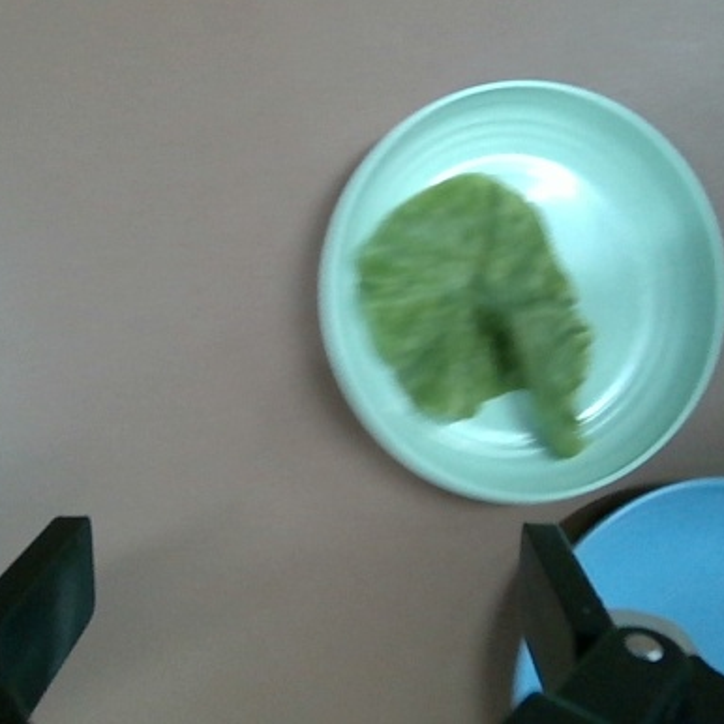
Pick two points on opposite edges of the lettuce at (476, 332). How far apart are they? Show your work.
Real span ≈ 9.6 cm
Edges: (392, 370), (573, 289)
Span in pixels = sqrt((573 - 392)^2 + (370 - 289)^2) = 198 px
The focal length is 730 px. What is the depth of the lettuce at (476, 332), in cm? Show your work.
Distance from the camera = focal length * real span / span in pixels = 730 * 9.6 / 198 = 35.4 cm
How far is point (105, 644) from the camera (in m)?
0.328
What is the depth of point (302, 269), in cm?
35.0
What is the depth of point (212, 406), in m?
0.340
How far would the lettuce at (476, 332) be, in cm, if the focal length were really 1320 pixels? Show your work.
Distance from the camera = focal length * real span / span in pixels = 1320 * 9.6 / 198 = 64.0 cm
